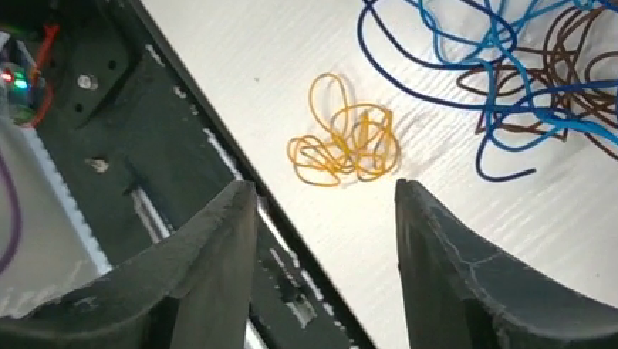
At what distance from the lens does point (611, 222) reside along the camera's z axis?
250 millimetres

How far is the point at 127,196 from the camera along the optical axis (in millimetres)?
386

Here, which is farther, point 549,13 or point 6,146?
point 6,146

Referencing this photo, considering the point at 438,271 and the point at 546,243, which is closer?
the point at 438,271

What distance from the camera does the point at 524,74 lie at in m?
0.26

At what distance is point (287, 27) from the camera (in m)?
0.33

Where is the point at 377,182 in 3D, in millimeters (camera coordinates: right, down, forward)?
(34, 3, 304)

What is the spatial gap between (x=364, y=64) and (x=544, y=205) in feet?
0.35

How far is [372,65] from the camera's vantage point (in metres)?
0.30

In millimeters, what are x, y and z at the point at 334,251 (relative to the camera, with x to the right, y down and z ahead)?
(14, 39, 318)

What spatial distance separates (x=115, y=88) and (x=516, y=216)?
25.1cm

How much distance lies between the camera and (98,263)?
40.5 centimetres

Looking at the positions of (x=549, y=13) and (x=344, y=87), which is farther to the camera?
(x=344, y=87)

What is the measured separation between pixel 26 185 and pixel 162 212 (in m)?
0.13

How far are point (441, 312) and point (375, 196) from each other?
0.723ft

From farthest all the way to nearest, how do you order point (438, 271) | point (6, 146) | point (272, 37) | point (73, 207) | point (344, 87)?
point (6, 146) → point (73, 207) → point (272, 37) → point (344, 87) → point (438, 271)

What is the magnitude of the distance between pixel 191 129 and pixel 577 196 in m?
0.21

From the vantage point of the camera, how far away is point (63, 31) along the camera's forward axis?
40.1 centimetres

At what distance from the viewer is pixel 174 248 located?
101 mm

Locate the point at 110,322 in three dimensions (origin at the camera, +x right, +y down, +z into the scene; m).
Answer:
(-0.020, 0.015, 0.065)

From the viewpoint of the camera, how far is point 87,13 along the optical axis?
38.9cm

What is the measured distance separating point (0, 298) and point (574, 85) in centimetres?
41.4

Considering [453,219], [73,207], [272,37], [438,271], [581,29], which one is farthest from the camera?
[73,207]
